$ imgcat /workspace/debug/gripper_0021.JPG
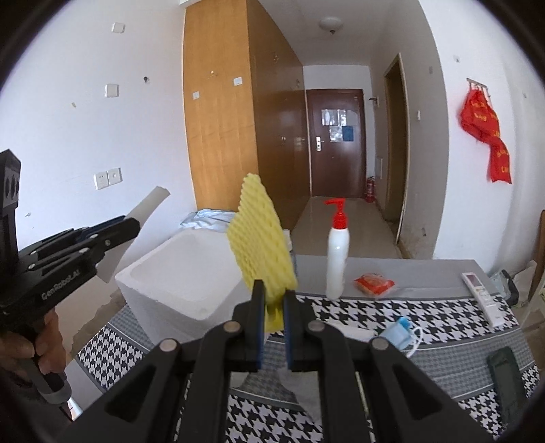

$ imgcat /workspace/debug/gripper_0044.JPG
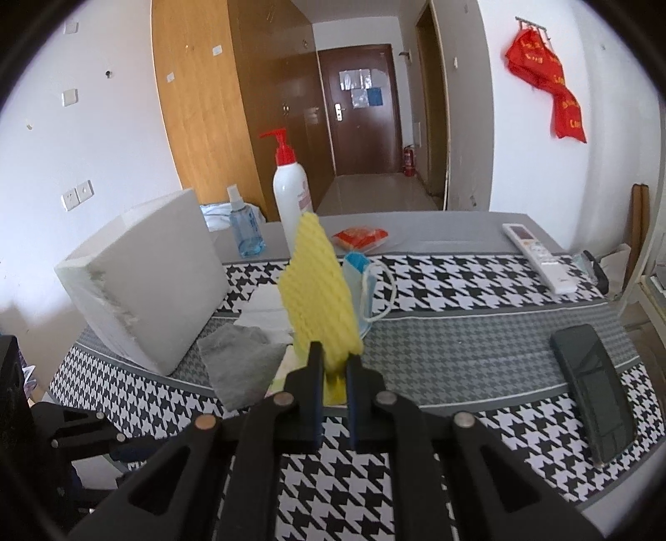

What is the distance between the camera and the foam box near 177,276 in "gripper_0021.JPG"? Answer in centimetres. 33.6 cm
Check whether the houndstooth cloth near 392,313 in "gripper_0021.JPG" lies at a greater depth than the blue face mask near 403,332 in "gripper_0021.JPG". yes
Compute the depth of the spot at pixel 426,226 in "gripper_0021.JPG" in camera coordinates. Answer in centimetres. 126.2 cm
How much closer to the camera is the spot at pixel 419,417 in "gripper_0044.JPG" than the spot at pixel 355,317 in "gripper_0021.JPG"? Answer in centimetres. 27.4 cm
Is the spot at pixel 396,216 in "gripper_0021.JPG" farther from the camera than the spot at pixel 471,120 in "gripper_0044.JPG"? yes
